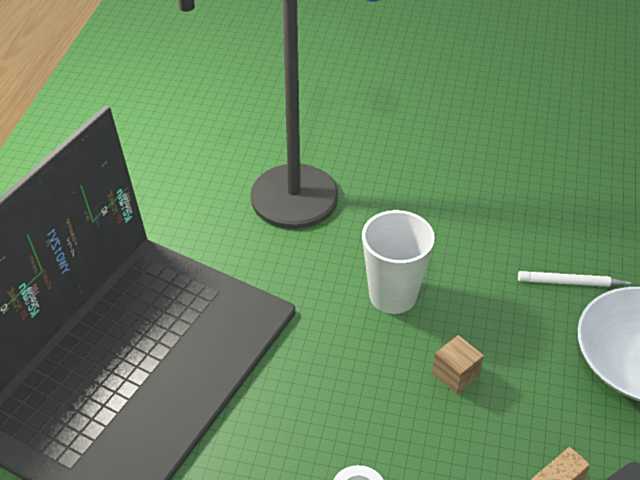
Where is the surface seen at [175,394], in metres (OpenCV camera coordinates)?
(-0.152, 0.162, 1.019)

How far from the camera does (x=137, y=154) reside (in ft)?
4.254

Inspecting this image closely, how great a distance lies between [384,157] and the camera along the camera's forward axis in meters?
1.293

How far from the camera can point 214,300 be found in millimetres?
1107

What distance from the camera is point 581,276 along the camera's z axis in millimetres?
1133

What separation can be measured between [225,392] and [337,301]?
0.591 ft

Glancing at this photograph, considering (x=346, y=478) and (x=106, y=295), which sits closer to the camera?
(x=346, y=478)

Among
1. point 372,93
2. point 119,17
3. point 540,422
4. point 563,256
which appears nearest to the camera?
point 540,422

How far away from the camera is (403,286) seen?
3.497ft

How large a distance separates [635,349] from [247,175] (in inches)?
20.72

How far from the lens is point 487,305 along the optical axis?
1.118 meters

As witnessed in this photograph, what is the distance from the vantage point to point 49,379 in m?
1.030

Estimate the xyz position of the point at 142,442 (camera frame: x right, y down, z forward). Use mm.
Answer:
(-179, 204, 979)

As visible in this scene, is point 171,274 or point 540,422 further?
point 171,274

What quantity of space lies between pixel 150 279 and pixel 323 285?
20.1 cm

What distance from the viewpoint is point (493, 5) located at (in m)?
1.542

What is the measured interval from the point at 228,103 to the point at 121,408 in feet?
1.717
